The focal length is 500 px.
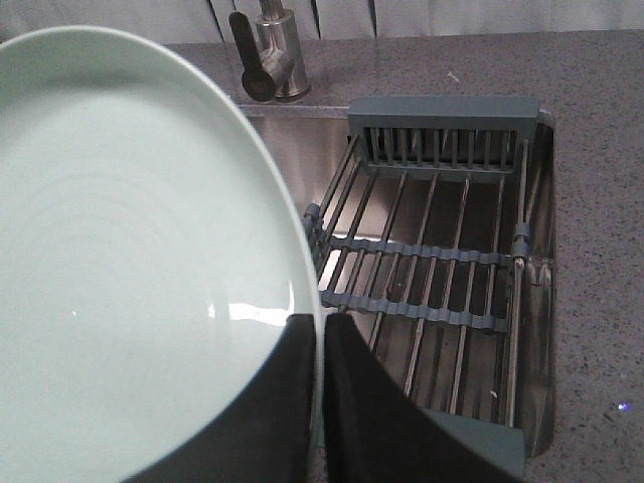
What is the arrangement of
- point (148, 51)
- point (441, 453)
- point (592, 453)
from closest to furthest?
point (441, 453)
point (148, 51)
point (592, 453)

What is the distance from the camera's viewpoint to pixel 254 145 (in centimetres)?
13.1

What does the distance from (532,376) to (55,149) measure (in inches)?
11.29

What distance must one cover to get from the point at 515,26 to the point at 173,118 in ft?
1.890

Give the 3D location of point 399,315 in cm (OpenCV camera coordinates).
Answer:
(6.1, 7.3, 41.5)

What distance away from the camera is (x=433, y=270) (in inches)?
17.63

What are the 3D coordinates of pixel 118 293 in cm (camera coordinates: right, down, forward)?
(-6.4, 2.0, 15.1)

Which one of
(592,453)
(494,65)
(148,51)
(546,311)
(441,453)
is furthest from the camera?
(494,65)

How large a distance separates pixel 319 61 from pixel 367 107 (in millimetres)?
183

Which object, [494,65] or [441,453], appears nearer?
[441,453]

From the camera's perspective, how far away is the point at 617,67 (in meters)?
0.515

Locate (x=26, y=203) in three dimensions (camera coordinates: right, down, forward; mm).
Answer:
(-96, -8, 158)

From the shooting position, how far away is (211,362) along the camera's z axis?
0.143 meters

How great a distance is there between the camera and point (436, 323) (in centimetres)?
40.3

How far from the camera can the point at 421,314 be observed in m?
0.410

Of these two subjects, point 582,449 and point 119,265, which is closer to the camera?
point 119,265

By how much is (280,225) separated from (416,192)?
398mm

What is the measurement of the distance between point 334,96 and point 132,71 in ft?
1.535

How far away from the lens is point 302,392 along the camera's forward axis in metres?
0.081

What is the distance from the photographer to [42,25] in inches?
33.73

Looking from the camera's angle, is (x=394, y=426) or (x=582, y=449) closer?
(x=394, y=426)

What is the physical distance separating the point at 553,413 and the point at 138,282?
0.235 meters

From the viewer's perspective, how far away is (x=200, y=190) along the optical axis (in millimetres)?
148
